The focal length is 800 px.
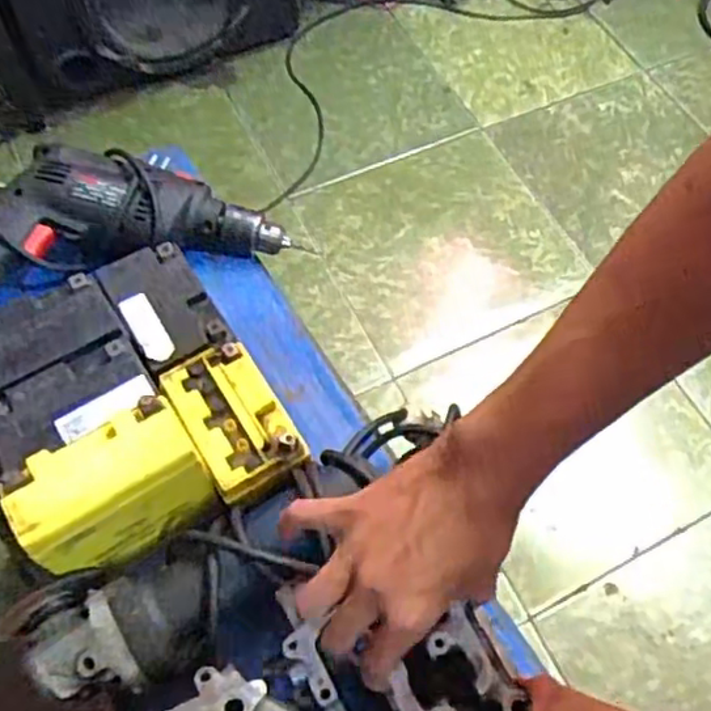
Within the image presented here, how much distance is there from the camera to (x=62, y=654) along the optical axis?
0.542 m

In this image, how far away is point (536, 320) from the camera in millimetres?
1260

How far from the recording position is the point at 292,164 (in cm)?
142.2

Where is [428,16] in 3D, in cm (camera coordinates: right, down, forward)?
(14.9, -69.0, 159.0)

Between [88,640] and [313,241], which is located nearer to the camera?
[88,640]

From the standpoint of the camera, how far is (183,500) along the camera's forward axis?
59.0cm

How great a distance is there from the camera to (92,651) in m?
0.536

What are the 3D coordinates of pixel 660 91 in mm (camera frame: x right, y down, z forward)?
(587, -510, 1474)

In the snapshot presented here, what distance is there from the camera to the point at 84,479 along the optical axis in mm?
534

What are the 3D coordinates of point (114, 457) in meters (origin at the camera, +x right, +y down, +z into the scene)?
(-0.155, 0.065, 0.542)

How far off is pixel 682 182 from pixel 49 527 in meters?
0.418

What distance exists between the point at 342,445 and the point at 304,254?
0.717 meters

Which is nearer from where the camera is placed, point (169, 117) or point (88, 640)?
point (88, 640)

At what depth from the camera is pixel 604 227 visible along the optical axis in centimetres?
134.1

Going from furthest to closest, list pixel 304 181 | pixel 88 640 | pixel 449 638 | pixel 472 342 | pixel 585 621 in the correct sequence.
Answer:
pixel 304 181
pixel 472 342
pixel 585 621
pixel 88 640
pixel 449 638

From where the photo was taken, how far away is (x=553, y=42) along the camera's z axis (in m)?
1.543

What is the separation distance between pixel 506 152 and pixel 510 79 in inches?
7.65

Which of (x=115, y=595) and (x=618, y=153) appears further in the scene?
(x=618, y=153)

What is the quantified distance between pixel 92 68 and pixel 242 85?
0.257 metres

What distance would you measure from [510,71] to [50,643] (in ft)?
4.346

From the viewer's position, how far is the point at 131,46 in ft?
4.708

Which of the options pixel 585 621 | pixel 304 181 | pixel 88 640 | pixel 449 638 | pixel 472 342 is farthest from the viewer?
pixel 304 181

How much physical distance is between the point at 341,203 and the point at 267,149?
173 millimetres
